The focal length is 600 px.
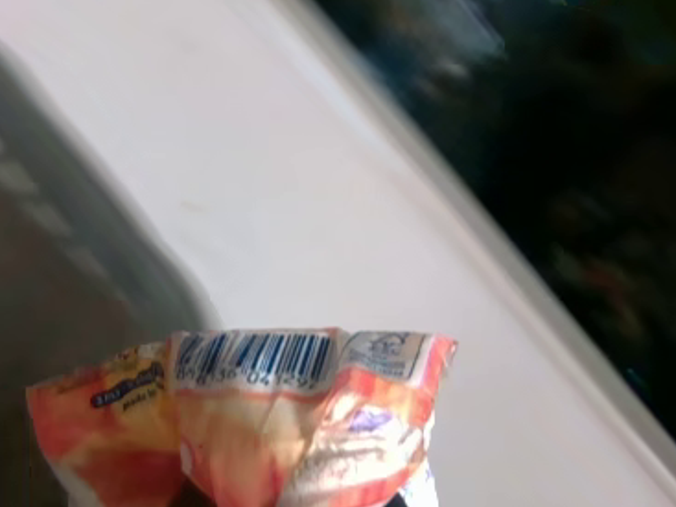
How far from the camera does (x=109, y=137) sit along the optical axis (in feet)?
2.005

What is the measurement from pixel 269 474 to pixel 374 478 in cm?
1.2

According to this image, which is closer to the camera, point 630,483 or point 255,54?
point 255,54

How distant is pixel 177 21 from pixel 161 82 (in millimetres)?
59

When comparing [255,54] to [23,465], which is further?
[255,54]

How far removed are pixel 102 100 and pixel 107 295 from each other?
0.292 metres

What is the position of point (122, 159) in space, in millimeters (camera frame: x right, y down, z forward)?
(-229, -100, 617)

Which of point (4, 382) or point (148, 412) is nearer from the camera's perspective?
point (148, 412)

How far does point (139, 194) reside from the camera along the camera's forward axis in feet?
2.065

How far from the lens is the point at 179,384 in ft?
0.267

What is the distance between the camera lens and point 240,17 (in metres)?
0.529

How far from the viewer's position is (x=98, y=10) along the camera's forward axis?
1.833ft

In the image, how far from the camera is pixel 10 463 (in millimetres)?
428

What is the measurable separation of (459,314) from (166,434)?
52.6 centimetres

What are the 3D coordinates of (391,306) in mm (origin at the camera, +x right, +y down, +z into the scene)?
(51, 54, 606)

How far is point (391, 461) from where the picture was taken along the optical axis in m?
0.070

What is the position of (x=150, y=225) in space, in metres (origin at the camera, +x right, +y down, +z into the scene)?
(-0.206, -0.030, 0.637)

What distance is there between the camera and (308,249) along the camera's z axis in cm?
60.3

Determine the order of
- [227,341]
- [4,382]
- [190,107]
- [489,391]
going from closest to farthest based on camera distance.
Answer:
[227,341]
[4,382]
[190,107]
[489,391]

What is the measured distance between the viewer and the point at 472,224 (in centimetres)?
55.9

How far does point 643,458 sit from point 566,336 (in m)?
0.149

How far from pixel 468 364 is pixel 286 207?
239 millimetres

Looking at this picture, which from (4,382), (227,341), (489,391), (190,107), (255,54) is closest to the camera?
(227,341)
